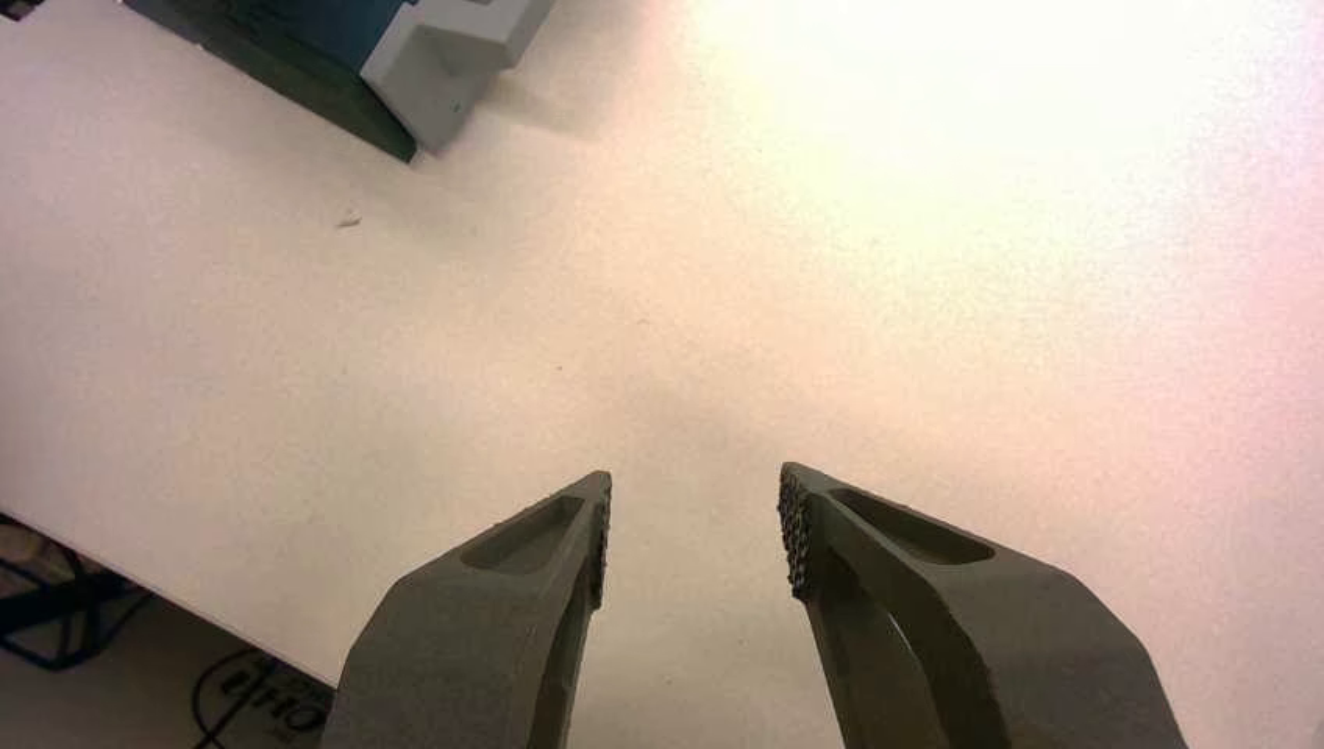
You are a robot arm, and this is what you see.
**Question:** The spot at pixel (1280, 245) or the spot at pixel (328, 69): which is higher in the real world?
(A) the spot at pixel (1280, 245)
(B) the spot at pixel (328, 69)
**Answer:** B

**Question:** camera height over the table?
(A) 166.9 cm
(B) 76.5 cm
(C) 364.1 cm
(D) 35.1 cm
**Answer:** D

